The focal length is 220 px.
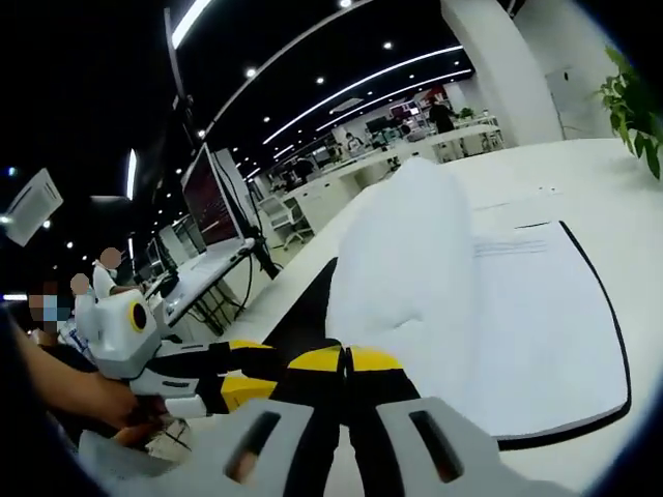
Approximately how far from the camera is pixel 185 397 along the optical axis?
0.103 m

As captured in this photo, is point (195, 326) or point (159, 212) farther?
point (159, 212)

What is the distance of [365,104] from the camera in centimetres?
507.5

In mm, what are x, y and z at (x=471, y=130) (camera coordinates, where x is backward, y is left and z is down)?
(-1830, -1470, -1375)

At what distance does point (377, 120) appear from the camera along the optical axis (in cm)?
478.8

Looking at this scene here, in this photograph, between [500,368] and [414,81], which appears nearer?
[500,368]

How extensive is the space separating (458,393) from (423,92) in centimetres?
722.2

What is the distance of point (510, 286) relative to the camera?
0.627ft

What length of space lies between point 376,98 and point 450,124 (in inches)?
108.48

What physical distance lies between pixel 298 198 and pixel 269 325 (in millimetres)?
2663

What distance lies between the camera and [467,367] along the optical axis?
0.149m

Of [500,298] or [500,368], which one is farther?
[500,298]

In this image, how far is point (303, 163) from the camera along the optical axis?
456.5 centimetres

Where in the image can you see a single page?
(404, 260)

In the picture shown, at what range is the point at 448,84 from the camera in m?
4.342

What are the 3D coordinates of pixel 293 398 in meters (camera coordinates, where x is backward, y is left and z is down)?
(-0.063, 0.016, 0.050)

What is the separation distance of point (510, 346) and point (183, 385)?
27.3cm

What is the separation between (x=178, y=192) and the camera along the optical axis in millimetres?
4102
